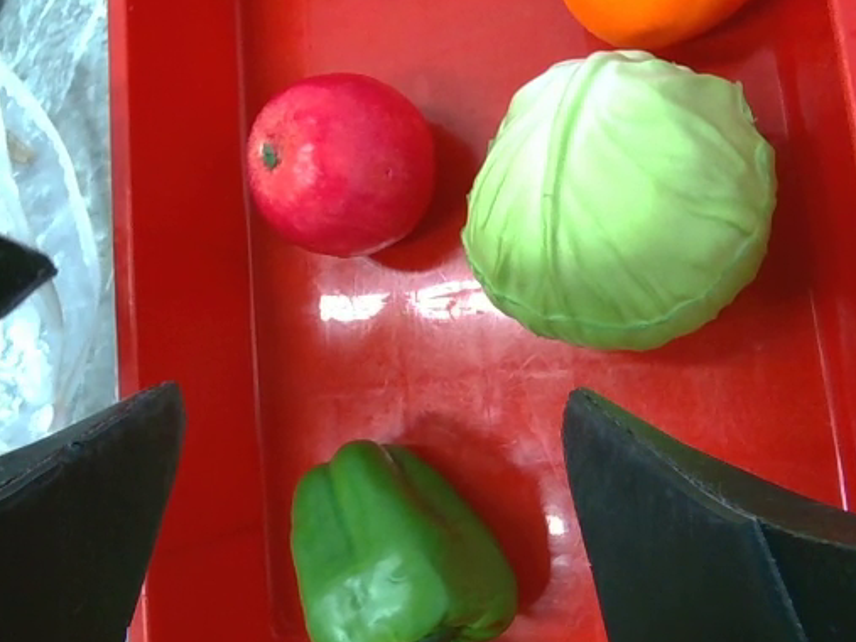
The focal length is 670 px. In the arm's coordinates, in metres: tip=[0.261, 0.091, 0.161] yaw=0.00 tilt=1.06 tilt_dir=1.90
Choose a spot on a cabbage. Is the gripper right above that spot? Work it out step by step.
Cabbage: pixel (623, 195)
Going straight down, the gripper lands at: (555, 393)
Gap right in the picture ≈ 0.044 m
Gap up in the picture ≈ 0.057 m
Picture right, in the arm's axes = (cos(yaw), sin(yaw)) = (cos(0.00), sin(0.00)) = (1.000, 0.000)
Picture up, in the arm's axes = (-sin(yaw), cos(yaw)) = (0.000, 1.000)
Move = gap right · picture right + gap up · picture up = 0.044 · (1.000, 0.000) + 0.057 · (0.000, 1.000) = (0.044, 0.057) m
Target = tip + move = (0.261, 0.091) + (0.044, 0.057) = (0.305, 0.148) m
Length of the move = √(0.044² + 0.057²) = 0.072 m
Lined up (within 0.02 m)? 0.072 ≥ 0.02, so no
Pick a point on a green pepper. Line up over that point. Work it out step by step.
Green pepper: pixel (406, 580)
Going straight down, the gripper lands at: (555, 393)
Gap right in the picture ≈ -0.035 m
Gap up in the picture ≈ -0.064 m
Picture right, in the arm's axes = (cos(yaw), sin(yaw)) = (cos(0.00), sin(0.00)) = (1.000, 0.000)
Picture up, in the arm's axes = (-sin(yaw), cos(yaw)) = (0.000, 1.000)
Move = gap right · picture right + gap up · picture up = -0.035 · (1.000, 0.000) + (-0.064) · (0.000, 1.000) = (-0.035, -0.064) m
Target = tip + move = (0.261, 0.091) + (-0.035, -0.064) = (0.226, 0.027) m
Length of the move = √((-0.035)² + (-0.064)²) = 0.073 m
Lined up already (within 0.02 m)? 0.073 ≥ 0.02, so no
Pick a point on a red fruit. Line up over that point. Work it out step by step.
Red fruit: pixel (338, 146)
Going straight down, the gripper lands at: (555, 393)
Gap right in the picture ≈ -0.061 m
Gap up in the picture ≈ 0.094 m
Picture right, in the arm's axes = (cos(yaw), sin(yaw)) = (cos(0.00), sin(0.00)) = (1.000, 0.000)
Picture up, in the arm's axes = (-sin(yaw), cos(yaw)) = (0.000, 1.000)
Move = gap right · picture right + gap up · picture up = -0.061 · (1.000, 0.000) + 0.094 · (0.000, 1.000) = (-0.061, 0.094) m
Target = tip + move = (0.261, 0.091) + (-0.061, 0.094) = (0.200, 0.185) m
Length of the move = √((-0.061)² + 0.094²) = 0.112 m
Lined up already (within 0.02 m)? 0.112 ≥ 0.02, so no
